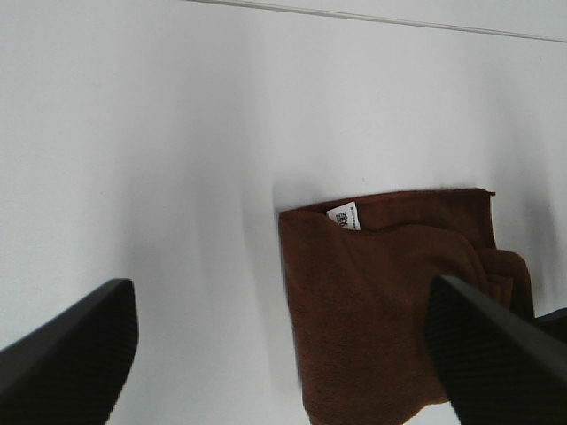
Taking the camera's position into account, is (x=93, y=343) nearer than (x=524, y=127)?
Yes

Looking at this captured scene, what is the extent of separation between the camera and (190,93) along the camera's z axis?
0.967 feet

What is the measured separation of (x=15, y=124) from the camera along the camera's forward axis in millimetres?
262

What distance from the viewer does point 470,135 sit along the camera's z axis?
0.36m

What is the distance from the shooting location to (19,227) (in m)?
0.26

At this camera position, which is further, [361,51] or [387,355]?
[361,51]

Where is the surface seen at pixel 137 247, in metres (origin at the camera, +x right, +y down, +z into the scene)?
(-0.090, 0.034, 0.273)

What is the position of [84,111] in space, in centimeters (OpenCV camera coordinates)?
(-12.3, -5.1, 27.4)

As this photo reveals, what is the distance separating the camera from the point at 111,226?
0.886 ft

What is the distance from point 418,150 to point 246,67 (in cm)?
14.6

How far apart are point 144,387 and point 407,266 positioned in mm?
186

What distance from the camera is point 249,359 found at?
0.28m

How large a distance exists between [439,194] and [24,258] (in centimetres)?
28.3

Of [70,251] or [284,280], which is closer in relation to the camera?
[70,251]

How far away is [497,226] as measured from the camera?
0.35m

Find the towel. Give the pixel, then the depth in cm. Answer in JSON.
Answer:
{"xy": [381, 302], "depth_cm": 28.1}

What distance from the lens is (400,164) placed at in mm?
335

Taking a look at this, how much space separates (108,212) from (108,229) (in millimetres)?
11
